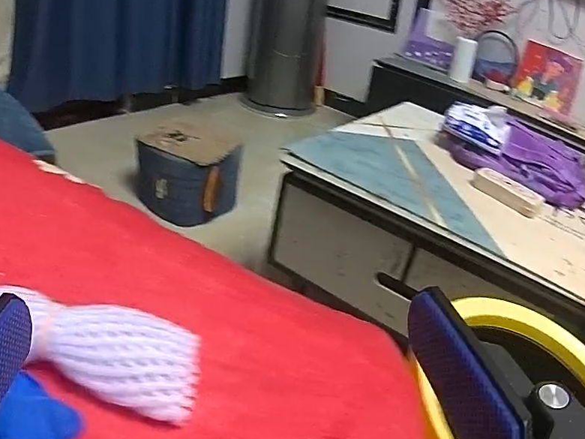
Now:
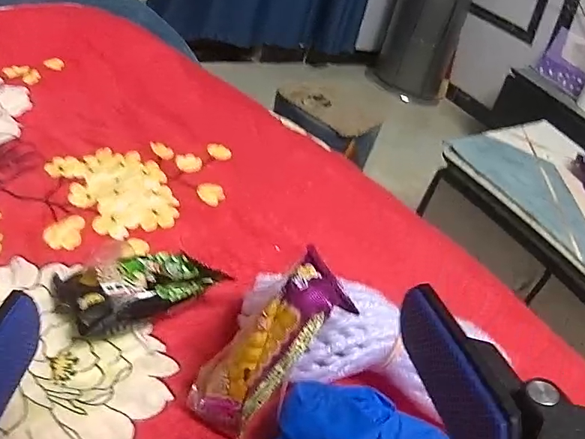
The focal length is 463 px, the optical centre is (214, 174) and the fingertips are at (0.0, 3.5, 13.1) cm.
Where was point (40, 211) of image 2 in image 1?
out of view
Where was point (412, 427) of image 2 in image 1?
[31, 397]
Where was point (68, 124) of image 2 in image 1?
out of view
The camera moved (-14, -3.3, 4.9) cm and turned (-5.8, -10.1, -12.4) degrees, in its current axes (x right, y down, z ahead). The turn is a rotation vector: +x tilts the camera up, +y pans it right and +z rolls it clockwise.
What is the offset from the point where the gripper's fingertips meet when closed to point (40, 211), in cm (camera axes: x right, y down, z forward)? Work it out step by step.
In image 1: out of view, so can't triangulate
Depth by eye ~ 25.1 cm
Right of the camera ~ -9.9 cm
Down from the camera ~ 2.1 cm
Offset = (right, down, depth) - fingertips = (-9.9, 2.1, 25.1) - (0.0, 3.5, 13.1) = (-9.9, -1.4, 12.0) cm
Between the fingers? no
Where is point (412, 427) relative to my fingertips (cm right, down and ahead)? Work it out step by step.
In image 1: (31, 397)
Lens distortion: too large to triangulate
Depth by eye ~ 14.4 cm
Right of the camera ~ 7.5 cm
Down from the camera ~ 9.6 cm
Offset = (right, down, depth) - fingertips = (7.5, 9.6, 14.4) - (0.0, 3.5, 13.1) = (7.5, 6.1, 1.3) cm
Between the fingers? no
